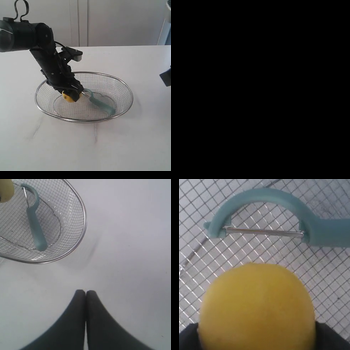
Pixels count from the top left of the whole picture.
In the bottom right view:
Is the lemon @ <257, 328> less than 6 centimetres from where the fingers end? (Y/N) Y
